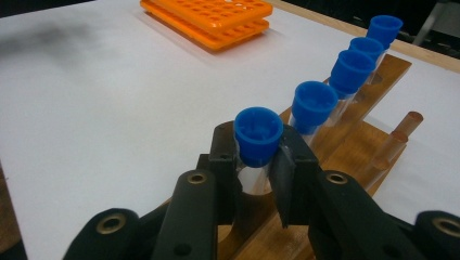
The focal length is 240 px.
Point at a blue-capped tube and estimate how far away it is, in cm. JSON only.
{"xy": [315, 96], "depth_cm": 8.0}
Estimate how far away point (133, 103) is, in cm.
27.4
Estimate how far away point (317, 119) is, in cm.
7.8
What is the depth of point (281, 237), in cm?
15.6
